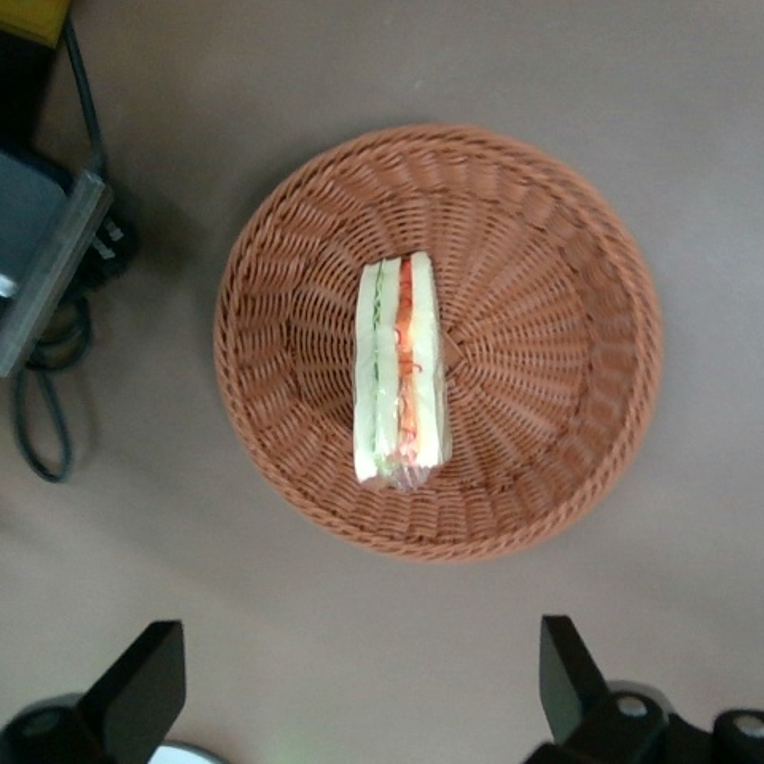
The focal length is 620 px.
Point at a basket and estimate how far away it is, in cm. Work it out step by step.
Position in the image: (575, 271)
Endpoints: (226, 268), (649, 416)
Span in the image = √((649 - 226)² + (416 - 268)²) = 448 px
True span ≈ 29.0 cm
Depth = focal length · true span / span in the image = 620 · 29.0 / 448 = 40.1 cm
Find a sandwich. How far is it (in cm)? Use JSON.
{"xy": [398, 370], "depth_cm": 36.8}
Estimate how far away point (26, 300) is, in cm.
38.7
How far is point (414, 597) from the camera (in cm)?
52.1
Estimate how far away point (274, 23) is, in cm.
40.2
